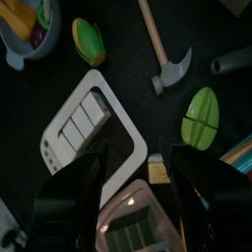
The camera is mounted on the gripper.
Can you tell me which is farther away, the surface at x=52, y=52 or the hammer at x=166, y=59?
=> the surface at x=52, y=52
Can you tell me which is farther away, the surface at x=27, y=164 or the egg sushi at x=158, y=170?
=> the surface at x=27, y=164
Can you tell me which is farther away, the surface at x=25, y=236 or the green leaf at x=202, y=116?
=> the surface at x=25, y=236
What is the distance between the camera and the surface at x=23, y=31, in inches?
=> 11.4 inches
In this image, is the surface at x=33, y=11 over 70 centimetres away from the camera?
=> no
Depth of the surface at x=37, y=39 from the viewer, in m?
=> 0.288 metres
